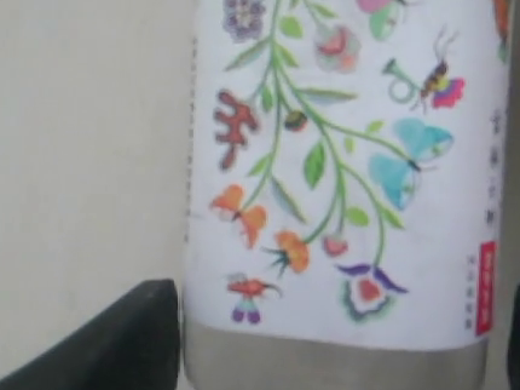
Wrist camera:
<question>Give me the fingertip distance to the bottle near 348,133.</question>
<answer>42 millimetres</answer>
